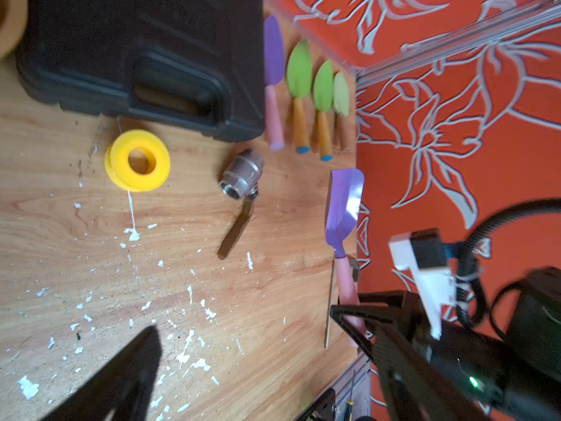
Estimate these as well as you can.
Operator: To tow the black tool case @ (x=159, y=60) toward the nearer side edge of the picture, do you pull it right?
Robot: no
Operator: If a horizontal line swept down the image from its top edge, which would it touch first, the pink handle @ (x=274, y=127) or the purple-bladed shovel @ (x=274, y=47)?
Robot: the purple-bladed shovel
